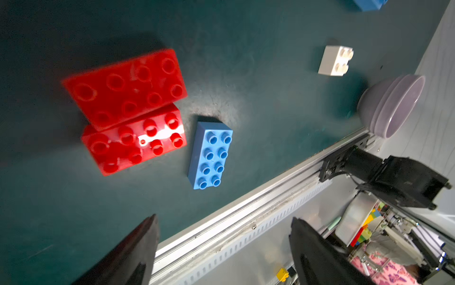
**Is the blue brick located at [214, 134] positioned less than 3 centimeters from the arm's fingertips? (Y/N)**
N

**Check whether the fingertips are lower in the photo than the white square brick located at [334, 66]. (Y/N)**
Y

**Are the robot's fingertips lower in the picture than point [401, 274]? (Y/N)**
N

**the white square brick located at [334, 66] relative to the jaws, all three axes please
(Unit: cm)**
right 14.0, up 7.3, forward 15.9

